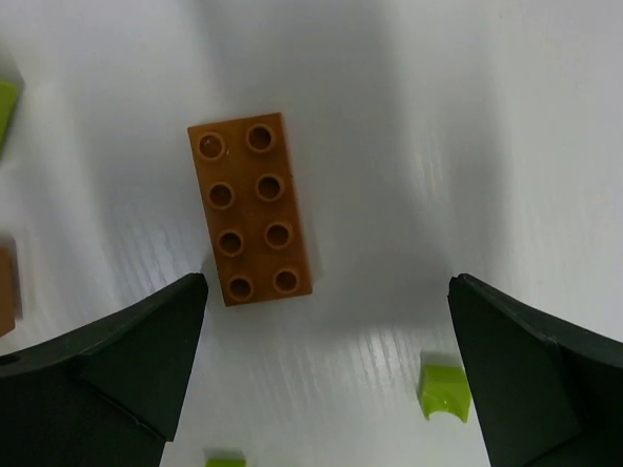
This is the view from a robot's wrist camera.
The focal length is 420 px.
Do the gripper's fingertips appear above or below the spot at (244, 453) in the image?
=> The gripper's fingertips appear above the spot at (244, 453) in the image.
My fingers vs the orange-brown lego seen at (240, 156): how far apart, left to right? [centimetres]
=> Approximately 2.8 centimetres left.
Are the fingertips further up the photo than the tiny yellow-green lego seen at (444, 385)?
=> Yes.
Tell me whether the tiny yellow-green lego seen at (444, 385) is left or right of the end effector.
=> Right for the tiny yellow-green lego seen at (444, 385).
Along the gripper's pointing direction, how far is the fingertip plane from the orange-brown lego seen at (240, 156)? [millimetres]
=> 25 millimetres from the fingertips.
